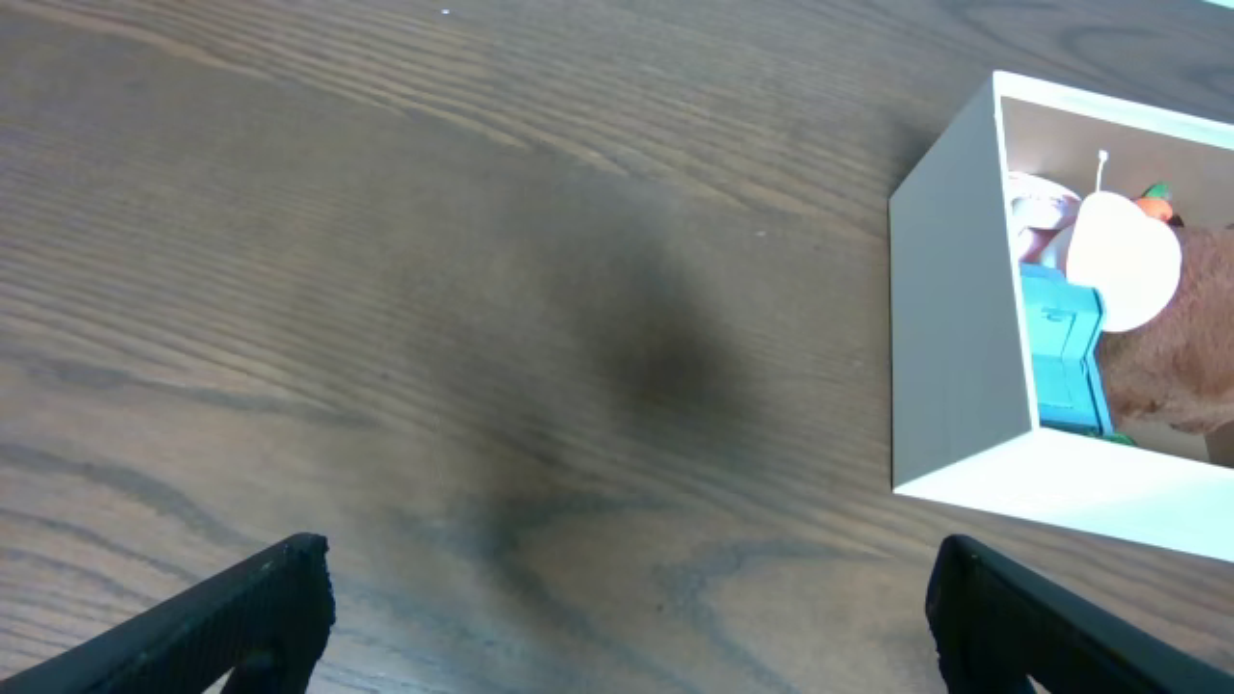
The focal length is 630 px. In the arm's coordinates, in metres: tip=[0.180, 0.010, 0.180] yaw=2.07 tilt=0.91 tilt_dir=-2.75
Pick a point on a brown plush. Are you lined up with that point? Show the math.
Brown plush: pixel (1167, 363)
Going straight down, the gripper lands at: (555, 618)
Gap right in the picture ≈ 0.280 m
Gap up in the picture ≈ 0.113 m
Picture right, in the arm's axes = (cos(yaw), sin(yaw)) = (cos(2.07), sin(2.07)) = (-0.479, 0.878)
Picture up, in the arm's axes = (-sin(yaw), cos(yaw)) = (-0.878, -0.479)
Move = gap right × picture right + gap up × picture up = 0.280 × (-0.479, 0.878) + 0.113 × (-0.878, -0.479) = (-0.233, 0.192) m
Target = tip + move = (0.180, 0.010) + (-0.233, 0.192) = (-0.053, 0.202) m
Length of the move = √((-0.233)² + 0.192²) = 0.302 m
Lined up (within 0.02 m)? 0.302 ≥ 0.02, so no
